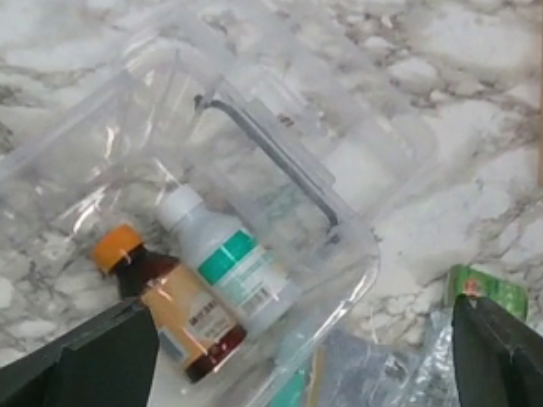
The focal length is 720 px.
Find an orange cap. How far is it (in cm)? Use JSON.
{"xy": [123, 239], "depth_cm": 41.6}
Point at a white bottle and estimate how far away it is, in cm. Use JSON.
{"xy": [217, 248], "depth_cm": 42.7}
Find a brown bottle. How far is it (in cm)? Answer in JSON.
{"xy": [202, 332], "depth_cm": 40.8}
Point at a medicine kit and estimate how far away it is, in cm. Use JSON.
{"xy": [296, 112], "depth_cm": 52.6}
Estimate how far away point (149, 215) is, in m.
0.464
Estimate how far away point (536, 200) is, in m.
0.587
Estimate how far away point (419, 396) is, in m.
0.490
